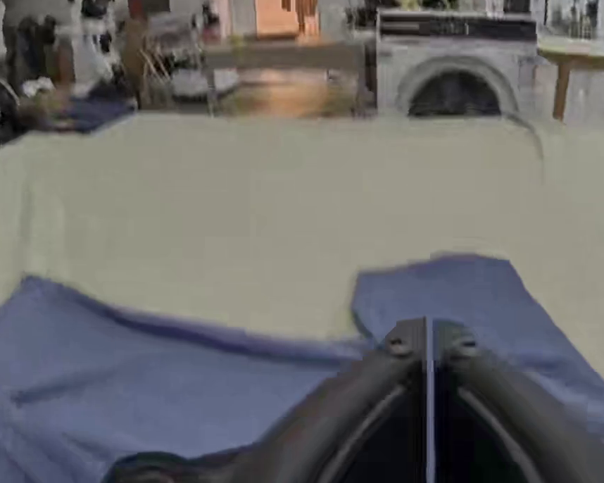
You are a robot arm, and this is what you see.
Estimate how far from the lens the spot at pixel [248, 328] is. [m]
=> It's 0.415 metres away.
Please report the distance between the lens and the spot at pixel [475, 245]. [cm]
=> Close to 47.5 centimetres.
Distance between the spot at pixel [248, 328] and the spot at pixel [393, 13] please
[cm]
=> They're about 122.1 centimetres apart.
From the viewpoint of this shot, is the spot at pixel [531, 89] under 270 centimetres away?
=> yes
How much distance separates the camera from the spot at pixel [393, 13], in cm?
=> The camera is 120.0 centimetres from the spot at pixel [393, 13].
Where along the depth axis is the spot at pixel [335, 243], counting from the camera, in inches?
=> Somewhere near 20.8 inches.
